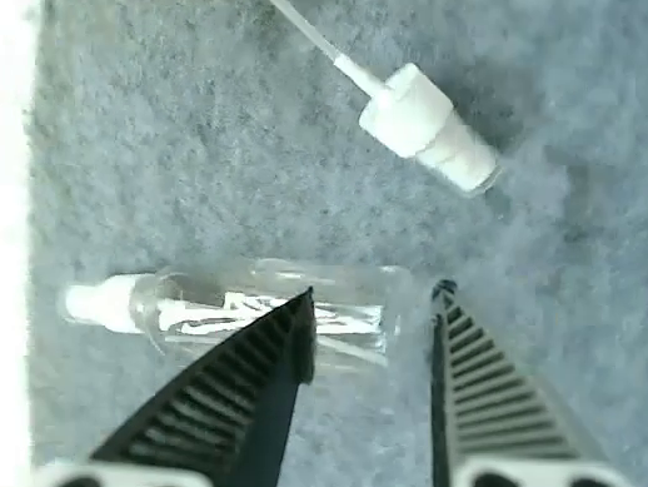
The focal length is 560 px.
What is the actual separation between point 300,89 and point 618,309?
0.126 metres

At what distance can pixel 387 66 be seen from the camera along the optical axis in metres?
0.180

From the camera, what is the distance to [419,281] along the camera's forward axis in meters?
0.198

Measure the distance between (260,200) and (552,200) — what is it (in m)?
0.101

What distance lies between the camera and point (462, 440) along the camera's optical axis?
0.087m

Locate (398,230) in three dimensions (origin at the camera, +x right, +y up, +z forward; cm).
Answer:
(2.6, 0.4, 19.5)

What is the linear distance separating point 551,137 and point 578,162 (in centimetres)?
1.1

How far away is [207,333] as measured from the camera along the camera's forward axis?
218 mm

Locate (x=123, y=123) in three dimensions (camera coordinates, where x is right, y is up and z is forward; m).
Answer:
(-0.079, 0.047, 0.222)

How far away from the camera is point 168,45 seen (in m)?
0.205

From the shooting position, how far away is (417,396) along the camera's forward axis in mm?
213

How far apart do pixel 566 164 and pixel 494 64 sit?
3.7 cm

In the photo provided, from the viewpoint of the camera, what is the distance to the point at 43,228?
0.829 ft

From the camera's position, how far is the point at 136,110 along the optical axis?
21.8 cm

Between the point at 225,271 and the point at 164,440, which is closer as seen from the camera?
the point at 164,440

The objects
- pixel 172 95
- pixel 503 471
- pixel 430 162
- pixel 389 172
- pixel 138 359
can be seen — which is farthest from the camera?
pixel 138 359

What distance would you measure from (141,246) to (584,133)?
0.564ft

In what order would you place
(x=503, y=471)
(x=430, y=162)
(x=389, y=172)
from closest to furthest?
(x=503, y=471) → (x=430, y=162) → (x=389, y=172)

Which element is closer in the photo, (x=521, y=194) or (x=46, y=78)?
(x=521, y=194)

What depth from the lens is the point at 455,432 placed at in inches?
3.49

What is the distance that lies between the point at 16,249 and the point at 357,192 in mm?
167

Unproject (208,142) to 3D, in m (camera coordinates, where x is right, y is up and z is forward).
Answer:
(-0.043, 0.038, 0.211)
